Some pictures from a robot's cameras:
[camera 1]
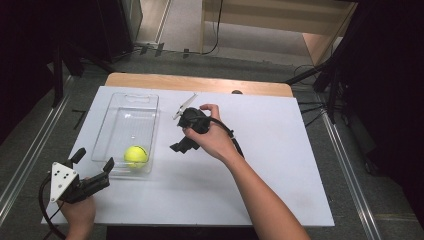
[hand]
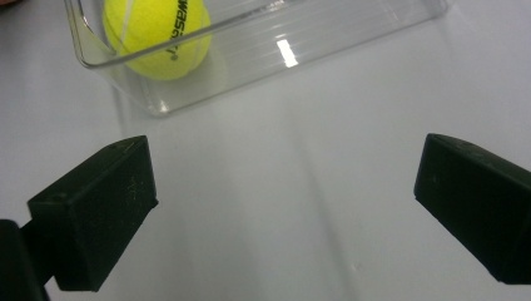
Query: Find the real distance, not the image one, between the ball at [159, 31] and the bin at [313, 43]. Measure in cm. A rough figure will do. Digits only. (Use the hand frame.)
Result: 12
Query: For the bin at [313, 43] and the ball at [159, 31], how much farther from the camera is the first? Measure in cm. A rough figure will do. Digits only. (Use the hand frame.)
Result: 6
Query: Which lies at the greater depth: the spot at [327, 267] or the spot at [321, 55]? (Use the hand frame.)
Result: spot at [321, 55]
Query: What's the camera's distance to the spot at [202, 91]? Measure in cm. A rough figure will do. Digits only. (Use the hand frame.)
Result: 21
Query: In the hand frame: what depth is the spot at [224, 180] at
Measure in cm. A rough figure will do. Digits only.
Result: 20
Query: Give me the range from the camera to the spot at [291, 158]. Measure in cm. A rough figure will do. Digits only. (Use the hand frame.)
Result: 20
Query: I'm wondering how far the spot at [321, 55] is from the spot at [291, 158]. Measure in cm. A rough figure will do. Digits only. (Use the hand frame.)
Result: 9
